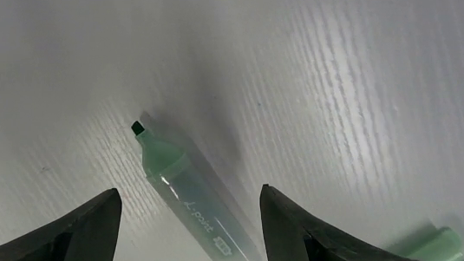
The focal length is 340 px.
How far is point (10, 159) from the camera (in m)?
0.186
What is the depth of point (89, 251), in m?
0.107
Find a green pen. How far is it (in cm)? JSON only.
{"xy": [192, 199], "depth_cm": 18.2}
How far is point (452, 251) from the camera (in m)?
0.184
